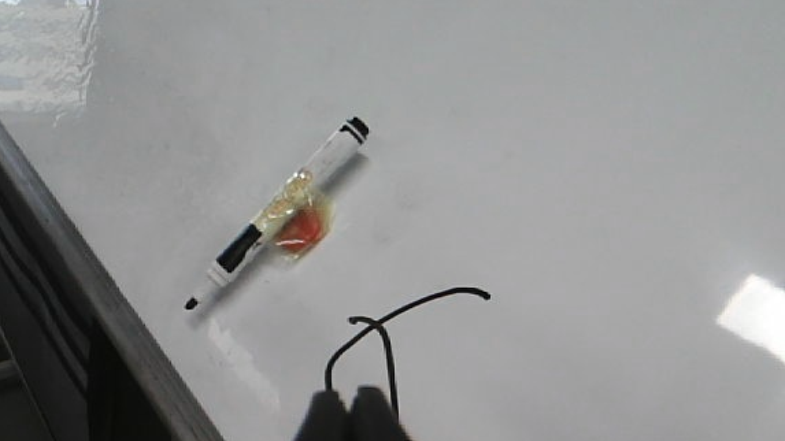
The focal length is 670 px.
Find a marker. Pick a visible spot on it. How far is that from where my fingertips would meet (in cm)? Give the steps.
Where the fingertips would meet: at (355, 439), depth ≈ 11.7 cm
Marker: at (351, 134), depth ≈ 38.2 cm
Ahead = object depth - fingertip depth = 38.2 - 11.7 = 26.5 cm
Right of the fingertips ≈ -0.1 cm
Down from the fingertips ≈ -10.2 cm
Straight-line distance = √(ahead² + right² + down²) = √(26.5² + (-0.1)² + (-10.2)²) = 28.4 cm
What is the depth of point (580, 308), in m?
0.305
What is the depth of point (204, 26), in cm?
48.8
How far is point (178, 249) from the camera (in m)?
0.403
